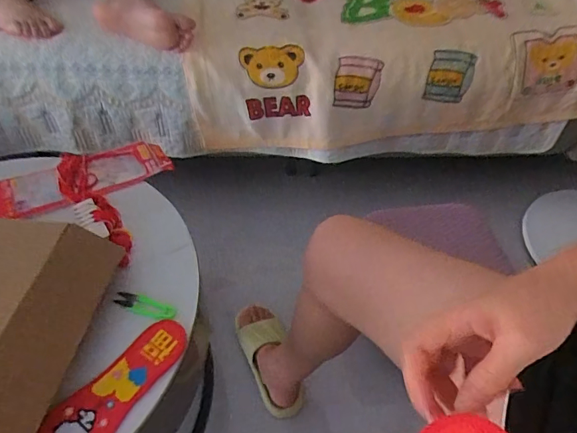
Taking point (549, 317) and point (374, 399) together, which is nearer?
point (549, 317)

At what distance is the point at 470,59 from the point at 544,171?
1.733ft

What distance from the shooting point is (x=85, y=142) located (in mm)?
1002

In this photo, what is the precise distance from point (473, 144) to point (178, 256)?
29.43 inches

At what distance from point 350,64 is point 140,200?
0.509 m

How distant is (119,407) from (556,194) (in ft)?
3.742

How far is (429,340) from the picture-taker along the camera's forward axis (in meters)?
0.288

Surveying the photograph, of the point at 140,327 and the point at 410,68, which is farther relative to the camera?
the point at 410,68

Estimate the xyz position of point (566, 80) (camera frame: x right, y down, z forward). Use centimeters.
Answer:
(60.4, -29.6, 95.0)

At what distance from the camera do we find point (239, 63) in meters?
0.899

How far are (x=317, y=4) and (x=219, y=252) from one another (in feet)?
2.176

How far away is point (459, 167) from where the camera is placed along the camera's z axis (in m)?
1.223

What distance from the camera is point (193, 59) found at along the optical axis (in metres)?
0.883

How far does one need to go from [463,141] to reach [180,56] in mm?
656

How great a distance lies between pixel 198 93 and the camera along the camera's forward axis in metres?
0.927

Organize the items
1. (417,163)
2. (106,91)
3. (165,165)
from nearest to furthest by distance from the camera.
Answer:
(165,165), (106,91), (417,163)

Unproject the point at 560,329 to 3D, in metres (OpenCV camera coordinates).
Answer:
(0.170, 0.071, 0.274)

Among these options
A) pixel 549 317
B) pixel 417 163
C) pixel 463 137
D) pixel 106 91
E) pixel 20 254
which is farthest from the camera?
pixel 417 163

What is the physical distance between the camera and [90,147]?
3.322 ft

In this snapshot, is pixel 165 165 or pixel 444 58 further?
pixel 444 58

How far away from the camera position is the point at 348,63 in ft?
3.038

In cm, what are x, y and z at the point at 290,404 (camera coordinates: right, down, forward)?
(0.4, 35.1, 83.1)

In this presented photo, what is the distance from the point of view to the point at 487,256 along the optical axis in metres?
0.945
